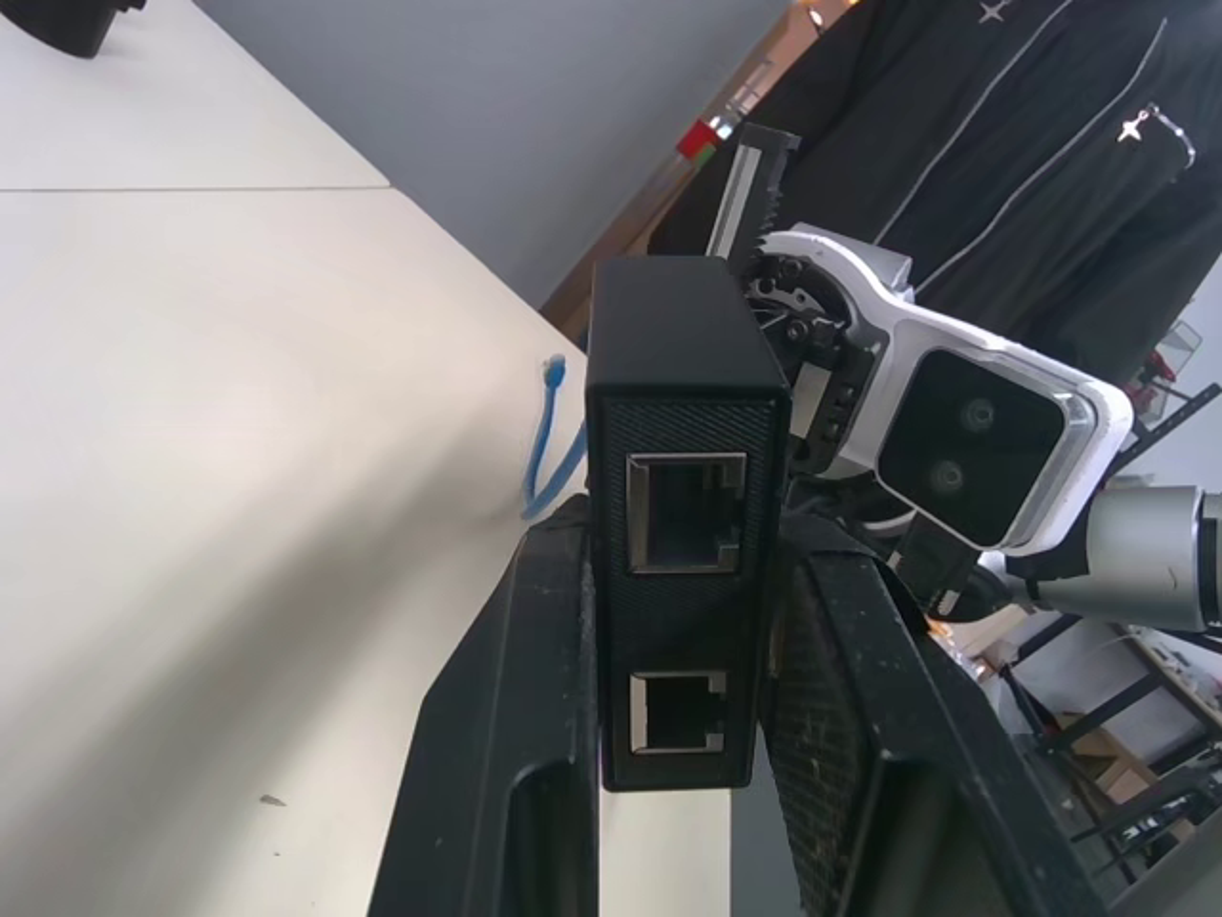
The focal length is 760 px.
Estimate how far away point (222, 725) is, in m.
0.20
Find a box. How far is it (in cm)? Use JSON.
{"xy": [684, 518], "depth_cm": 8.0}
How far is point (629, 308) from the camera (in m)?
0.09
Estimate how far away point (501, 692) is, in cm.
6.3
